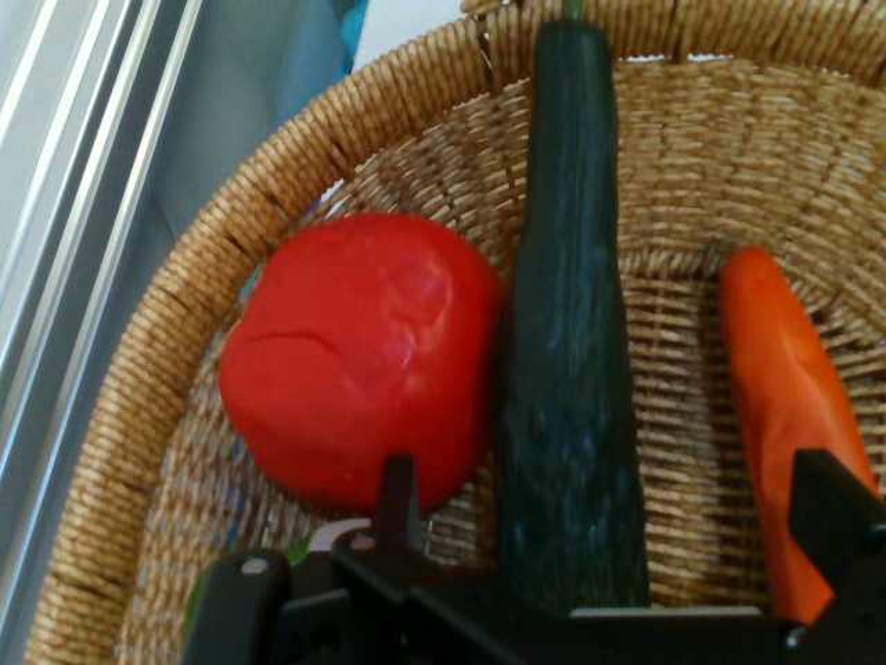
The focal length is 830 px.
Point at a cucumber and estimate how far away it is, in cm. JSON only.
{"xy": [568, 484], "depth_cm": 18.4}
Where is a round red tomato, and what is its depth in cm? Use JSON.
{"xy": [357, 352], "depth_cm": 19.2}
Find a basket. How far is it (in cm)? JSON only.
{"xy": [757, 144], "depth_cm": 23.1}
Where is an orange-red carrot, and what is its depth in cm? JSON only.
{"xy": [792, 401], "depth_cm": 20.9}
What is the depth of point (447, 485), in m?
0.21
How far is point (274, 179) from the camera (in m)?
0.22
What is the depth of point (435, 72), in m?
0.22
